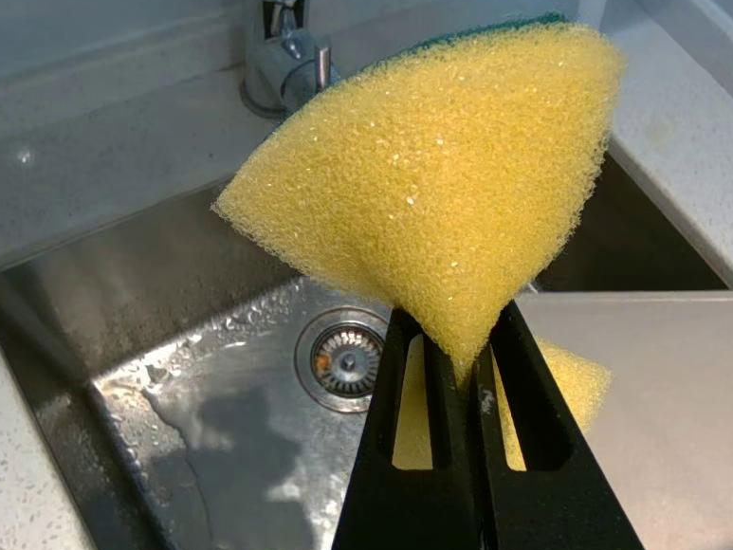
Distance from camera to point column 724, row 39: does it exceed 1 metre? no
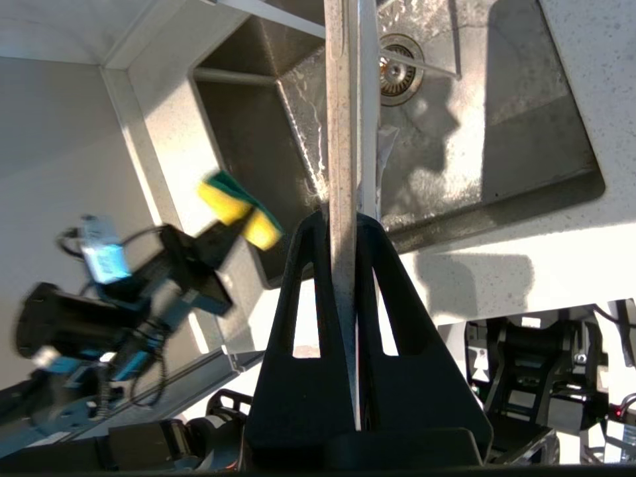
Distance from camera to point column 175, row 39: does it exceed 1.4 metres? no
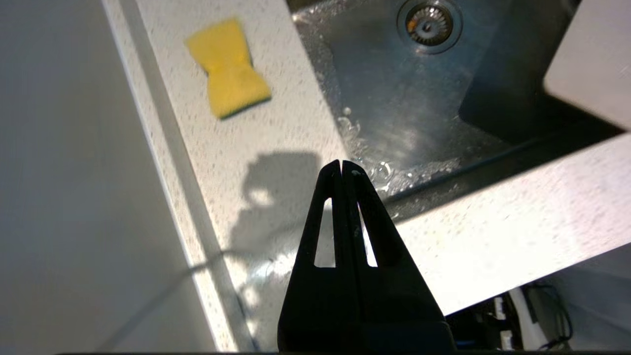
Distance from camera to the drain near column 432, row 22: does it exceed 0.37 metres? yes
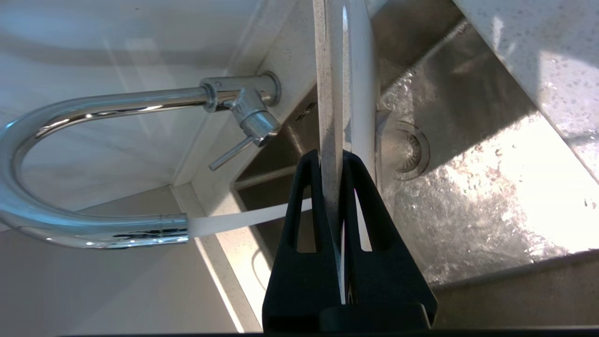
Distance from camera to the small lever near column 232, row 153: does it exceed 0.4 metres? yes
